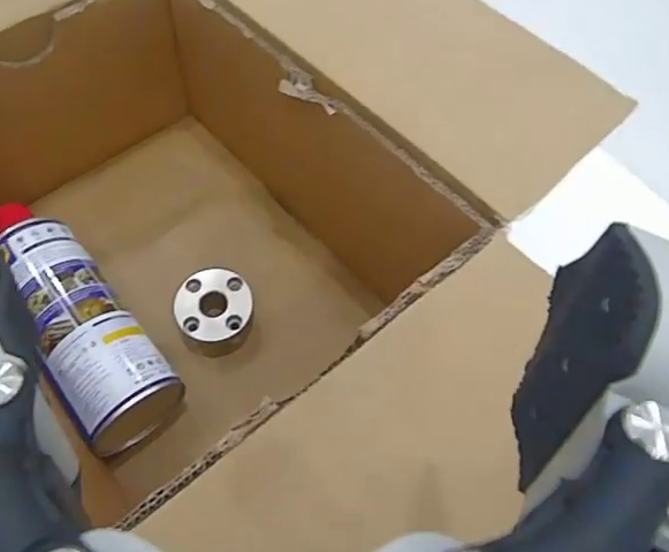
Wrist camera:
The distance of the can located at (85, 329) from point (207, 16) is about 226 millimetres.
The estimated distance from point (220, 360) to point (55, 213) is 191 millimetres.
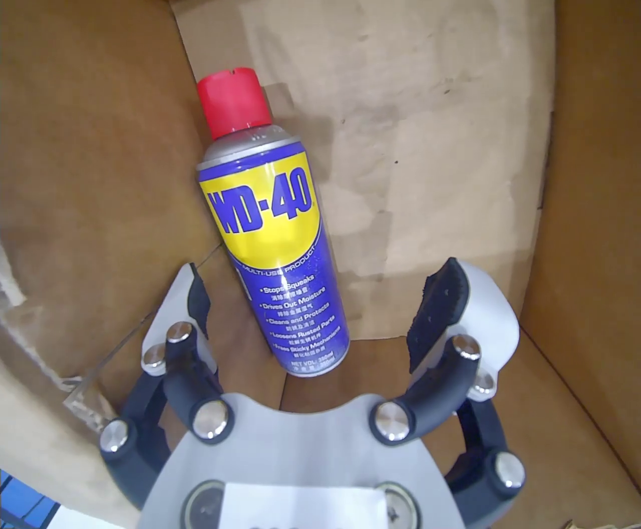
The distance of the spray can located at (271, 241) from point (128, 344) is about 74 millimetres.
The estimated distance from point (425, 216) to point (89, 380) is 198 millimetres.
